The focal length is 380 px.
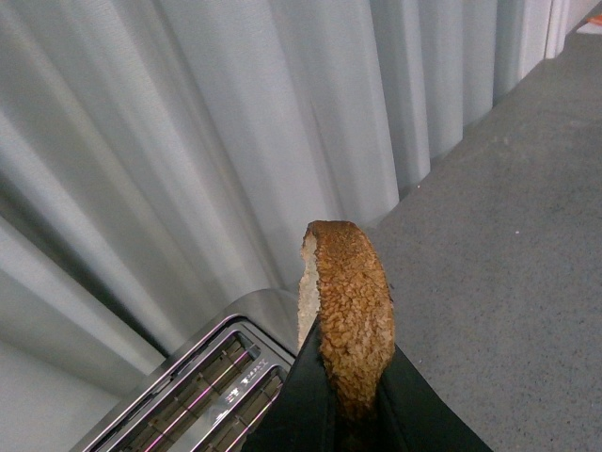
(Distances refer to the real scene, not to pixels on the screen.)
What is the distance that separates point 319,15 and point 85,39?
0.880 ft

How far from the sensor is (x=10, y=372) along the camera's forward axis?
325mm

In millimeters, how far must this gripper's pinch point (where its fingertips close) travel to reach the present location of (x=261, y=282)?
427

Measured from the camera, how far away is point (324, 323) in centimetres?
7.5

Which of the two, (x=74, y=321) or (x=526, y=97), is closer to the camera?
(x=74, y=321)

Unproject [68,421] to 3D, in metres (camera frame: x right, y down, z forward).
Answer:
(-0.227, 0.186, 0.361)

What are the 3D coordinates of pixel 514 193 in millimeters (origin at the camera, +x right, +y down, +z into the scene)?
(339, -59, 594)

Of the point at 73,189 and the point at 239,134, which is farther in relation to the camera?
the point at 239,134

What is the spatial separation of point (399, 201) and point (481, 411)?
399mm

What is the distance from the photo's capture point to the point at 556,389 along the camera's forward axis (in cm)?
37.5

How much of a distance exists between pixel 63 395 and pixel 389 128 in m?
0.579

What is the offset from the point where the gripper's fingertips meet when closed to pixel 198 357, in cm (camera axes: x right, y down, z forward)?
(-9.5, 8.5, 21.5)

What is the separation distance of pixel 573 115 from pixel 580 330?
478mm

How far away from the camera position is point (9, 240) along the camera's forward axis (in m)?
0.298

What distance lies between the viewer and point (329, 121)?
1.783 feet

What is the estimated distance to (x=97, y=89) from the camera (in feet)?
1.155

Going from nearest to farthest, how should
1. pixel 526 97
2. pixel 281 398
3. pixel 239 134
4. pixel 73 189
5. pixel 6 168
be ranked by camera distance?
pixel 281 398 < pixel 6 168 < pixel 73 189 < pixel 239 134 < pixel 526 97

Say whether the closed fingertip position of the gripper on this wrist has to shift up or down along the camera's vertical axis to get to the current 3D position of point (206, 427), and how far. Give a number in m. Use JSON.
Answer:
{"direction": "down", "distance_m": 0.118}

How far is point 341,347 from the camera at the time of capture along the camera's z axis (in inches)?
2.84

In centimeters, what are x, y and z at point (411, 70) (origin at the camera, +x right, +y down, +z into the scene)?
(16.9, -24.6, 57.1)

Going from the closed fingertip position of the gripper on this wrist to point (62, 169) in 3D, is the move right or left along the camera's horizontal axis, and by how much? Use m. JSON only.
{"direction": "left", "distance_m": 0.218}

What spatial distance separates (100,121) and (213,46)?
139mm

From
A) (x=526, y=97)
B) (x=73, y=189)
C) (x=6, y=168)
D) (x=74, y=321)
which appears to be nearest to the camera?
(x=6, y=168)

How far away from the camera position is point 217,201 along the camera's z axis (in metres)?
0.426

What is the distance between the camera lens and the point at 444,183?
665 millimetres

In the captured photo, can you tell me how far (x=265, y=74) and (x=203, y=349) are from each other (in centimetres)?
28.9
